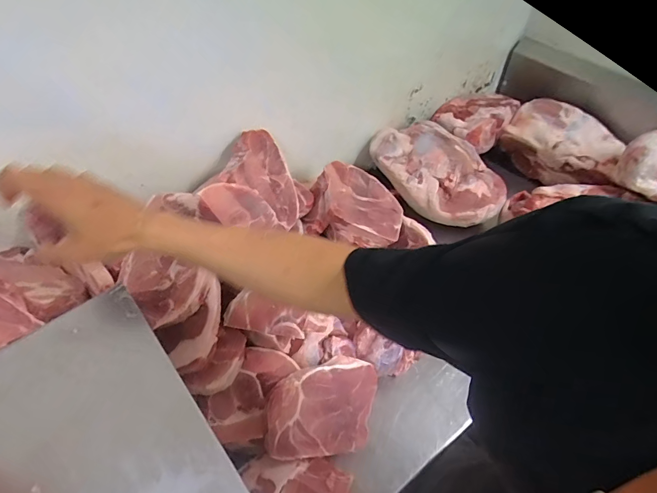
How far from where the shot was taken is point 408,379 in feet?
2.534

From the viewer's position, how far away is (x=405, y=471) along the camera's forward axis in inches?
27.07

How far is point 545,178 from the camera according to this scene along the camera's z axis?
1046mm

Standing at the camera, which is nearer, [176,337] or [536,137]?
[176,337]

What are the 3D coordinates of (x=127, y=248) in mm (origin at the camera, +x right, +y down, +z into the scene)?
(-216, 2, 416)

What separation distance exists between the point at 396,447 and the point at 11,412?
585 mm

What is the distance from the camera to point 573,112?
1.030 m

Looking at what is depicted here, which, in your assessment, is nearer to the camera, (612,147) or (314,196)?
(314,196)

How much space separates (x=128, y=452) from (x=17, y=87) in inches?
23.44

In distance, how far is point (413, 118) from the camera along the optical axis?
1.126m

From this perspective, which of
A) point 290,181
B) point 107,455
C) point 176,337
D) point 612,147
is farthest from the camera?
point 612,147

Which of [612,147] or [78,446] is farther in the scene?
[612,147]

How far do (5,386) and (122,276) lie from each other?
213 mm

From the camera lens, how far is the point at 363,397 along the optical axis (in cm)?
67.0

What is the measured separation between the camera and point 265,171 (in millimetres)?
753

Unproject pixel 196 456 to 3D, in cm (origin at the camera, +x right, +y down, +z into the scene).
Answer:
(-12.7, 20.2, 37.2)

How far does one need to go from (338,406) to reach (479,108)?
0.889 meters

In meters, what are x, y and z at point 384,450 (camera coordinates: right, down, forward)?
(0.102, 0.372, 0.706)

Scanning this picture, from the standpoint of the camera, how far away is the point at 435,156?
91.1 centimetres

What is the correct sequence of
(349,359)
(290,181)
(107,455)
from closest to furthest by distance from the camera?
(107,455)
(349,359)
(290,181)

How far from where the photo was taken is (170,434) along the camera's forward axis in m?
0.385

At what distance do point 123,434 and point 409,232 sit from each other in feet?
2.177

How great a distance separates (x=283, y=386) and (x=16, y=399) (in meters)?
0.348
